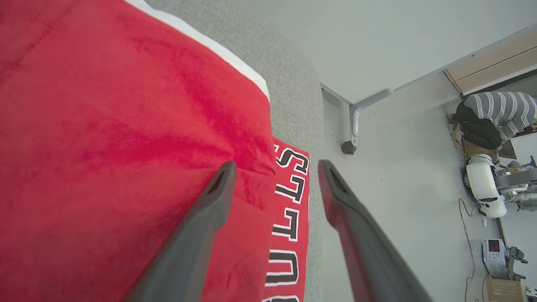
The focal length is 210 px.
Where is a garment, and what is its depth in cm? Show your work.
Location: (481, 133)
Endpoints: (468, 140), (483, 118)
Size in pixels = √((483 − 468)² + (140 − 118)²) = 27 px
True size ≈ 26.5 cm
Distance from the camera = focal length × true size ÷ size in pixels = 210 × 26.5 ÷ 27 = 206.1 cm
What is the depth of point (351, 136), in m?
0.881
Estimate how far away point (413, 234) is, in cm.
114.0
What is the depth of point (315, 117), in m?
0.261
